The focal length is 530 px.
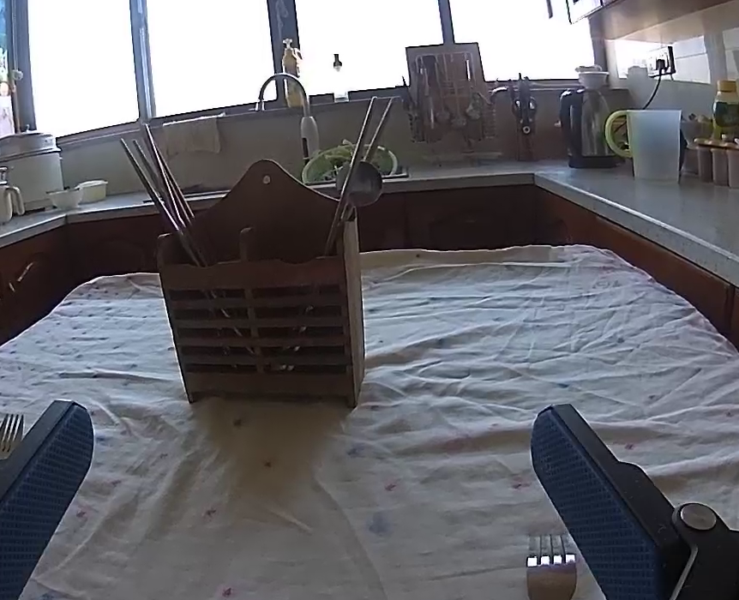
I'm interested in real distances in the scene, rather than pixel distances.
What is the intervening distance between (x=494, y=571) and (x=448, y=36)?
2.06 m

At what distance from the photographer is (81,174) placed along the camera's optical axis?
6.493 ft

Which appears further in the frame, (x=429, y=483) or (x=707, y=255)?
(x=707, y=255)

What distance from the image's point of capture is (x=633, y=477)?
3.15 inches

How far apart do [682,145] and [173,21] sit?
201.4cm

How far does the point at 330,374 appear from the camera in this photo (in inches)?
15.45

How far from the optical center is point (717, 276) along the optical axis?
51.2cm

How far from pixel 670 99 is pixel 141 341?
64.88 inches

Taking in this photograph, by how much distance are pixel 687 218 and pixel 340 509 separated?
0.66 metres

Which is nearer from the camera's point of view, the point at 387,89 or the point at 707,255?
the point at 707,255

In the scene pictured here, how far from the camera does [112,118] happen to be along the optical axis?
6.795 feet

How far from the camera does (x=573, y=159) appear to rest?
1.40 metres

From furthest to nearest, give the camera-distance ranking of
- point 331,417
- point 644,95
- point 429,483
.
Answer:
point 644,95 > point 331,417 > point 429,483

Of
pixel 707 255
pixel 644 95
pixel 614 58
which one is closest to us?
pixel 707 255

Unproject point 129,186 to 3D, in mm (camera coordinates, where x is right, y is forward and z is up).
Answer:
(-974, 1963, 456)

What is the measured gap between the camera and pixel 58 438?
8.5 cm

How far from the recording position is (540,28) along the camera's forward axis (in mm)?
1831

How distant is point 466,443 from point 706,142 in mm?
1020

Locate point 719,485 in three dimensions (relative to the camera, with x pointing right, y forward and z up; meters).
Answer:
(0.206, 0.244, -0.111)

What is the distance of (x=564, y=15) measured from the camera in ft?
5.05

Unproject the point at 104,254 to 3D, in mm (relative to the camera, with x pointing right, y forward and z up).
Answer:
(-817, 1484, 132)

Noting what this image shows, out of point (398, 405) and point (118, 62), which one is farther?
point (118, 62)

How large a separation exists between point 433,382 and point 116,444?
0.25 meters
